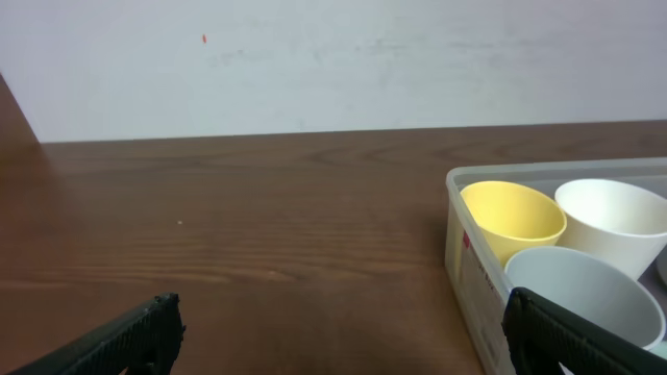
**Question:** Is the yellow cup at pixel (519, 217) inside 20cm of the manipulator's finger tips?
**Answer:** no

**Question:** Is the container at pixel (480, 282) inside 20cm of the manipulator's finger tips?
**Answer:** yes

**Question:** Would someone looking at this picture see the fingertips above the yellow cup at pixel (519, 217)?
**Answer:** no

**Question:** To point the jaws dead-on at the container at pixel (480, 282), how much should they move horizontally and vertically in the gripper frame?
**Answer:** right 9.2cm / down 7.6cm

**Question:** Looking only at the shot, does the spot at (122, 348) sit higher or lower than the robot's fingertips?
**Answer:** lower

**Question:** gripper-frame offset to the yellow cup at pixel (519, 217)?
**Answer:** right 15.1cm / down 7.0cm / forward 17.6cm

